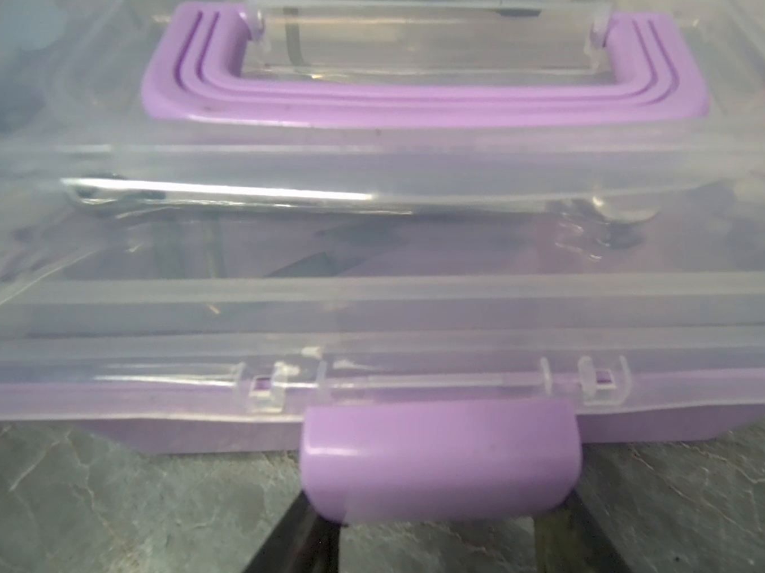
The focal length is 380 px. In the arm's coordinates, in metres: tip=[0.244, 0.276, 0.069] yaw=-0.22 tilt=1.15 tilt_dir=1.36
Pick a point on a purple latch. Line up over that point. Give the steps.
Purple latch: pixel (366, 477)
Going straight down, the gripper lands at: (432, 529)
Gap right in the picture ≈ -0.010 m
Gap up in the picture ≈ -0.004 m
Picture right, in the arm's axes = (cos(yaw), sin(yaw)) = (cos(-0.22), sin(-0.22)) = (0.976, -0.218)
Picture up, in the arm's axes = (-sin(yaw), cos(yaw)) = (0.218, 0.976)
Move = gap right × picture right + gap up × picture up = -0.010 × (0.976, -0.218) + (-0.004) × (0.218, 0.976) = (-0.011, -0.002) m
Target = tip + move = (0.244, 0.276) + (-0.011, -0.002) = (0.233, 0.274) m
Length of the move = √((-0.011)² + (-0.002)²) = 0.011 m
Already lined up (within 0.02 m)? 0.011 < 0.02, so yes
